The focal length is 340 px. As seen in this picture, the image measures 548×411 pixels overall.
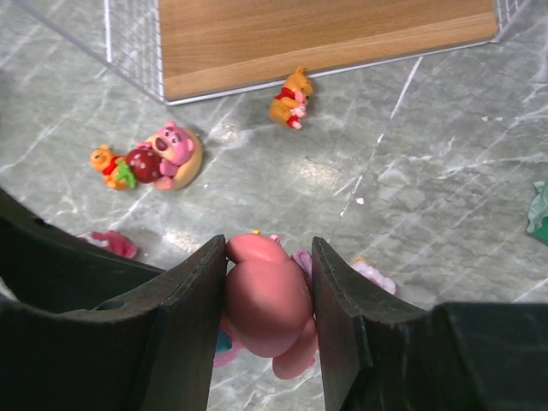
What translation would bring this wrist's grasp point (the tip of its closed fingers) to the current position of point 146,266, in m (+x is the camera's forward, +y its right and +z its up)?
(0.020, -0.062, -0.013)

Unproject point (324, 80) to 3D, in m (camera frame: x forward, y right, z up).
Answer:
(0.303, 0.039, 0.112)

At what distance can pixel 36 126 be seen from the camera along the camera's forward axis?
36.2cm

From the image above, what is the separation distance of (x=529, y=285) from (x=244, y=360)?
9.60 inches

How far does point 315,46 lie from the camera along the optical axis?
0.293 metres

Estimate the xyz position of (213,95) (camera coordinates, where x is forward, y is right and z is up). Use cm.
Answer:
(31.8, -6.3, 10.2)

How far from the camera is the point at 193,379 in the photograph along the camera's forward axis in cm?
9.8

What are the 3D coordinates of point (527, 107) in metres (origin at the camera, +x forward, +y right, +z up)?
(0.269, 0.200, 0.078)

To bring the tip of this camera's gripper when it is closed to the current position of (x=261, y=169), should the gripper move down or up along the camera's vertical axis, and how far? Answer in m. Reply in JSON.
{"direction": "up", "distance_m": 0.049}

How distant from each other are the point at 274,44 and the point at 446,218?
21.2 cm

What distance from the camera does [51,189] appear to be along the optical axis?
35.3 cm

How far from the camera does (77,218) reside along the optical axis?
0.344m

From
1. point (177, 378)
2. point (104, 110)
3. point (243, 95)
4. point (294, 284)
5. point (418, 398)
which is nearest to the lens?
point (418, 398)

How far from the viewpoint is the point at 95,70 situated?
0.351 meters

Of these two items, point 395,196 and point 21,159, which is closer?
point 395,196

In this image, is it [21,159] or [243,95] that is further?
[21,159]

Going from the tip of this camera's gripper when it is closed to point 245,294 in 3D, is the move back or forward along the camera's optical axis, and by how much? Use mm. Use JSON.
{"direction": "back", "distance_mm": 25}

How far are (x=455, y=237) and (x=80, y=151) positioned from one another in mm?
370

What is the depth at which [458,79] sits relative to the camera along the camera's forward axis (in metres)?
0.281

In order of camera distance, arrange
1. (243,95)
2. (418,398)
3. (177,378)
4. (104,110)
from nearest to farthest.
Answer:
(418,398)
(177,378)
(243,95)
(104,110)

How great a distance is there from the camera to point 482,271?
0.268 metres

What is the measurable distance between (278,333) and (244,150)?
8.56 inches

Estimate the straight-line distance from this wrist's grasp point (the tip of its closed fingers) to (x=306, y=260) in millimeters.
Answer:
19

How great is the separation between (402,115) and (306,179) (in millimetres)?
98

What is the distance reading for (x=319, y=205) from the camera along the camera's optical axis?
0.974ft

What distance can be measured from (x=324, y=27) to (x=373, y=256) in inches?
7.99

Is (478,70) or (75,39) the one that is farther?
(478,70)
